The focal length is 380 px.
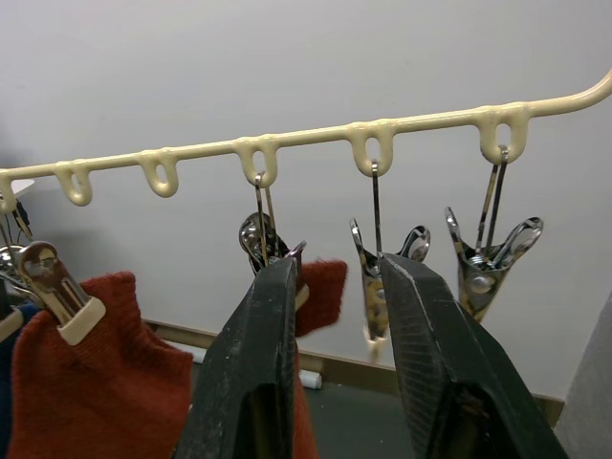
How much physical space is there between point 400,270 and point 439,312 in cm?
1.9

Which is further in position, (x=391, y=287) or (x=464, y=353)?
(x=391, y=287)

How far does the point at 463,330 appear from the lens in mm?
69

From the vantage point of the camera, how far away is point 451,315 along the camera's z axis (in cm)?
7.2

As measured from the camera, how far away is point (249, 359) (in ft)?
0.212

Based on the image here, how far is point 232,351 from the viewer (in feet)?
0.220

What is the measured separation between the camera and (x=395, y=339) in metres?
0.090

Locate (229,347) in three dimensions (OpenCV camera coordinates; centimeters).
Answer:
(-1.4, 2.2, 6.8)

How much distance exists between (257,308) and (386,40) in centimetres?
67.4

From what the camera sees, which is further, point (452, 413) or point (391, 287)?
point (391, 287)

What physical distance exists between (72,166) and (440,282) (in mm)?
175

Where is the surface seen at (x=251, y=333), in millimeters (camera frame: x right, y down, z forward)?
(-10, 20, 70)

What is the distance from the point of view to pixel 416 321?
0.249ft

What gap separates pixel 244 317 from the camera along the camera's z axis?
0.074 meters

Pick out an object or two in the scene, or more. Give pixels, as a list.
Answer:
- empty clip (491, 264)

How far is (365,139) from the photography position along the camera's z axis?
0.582 feet

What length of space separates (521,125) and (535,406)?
138mm
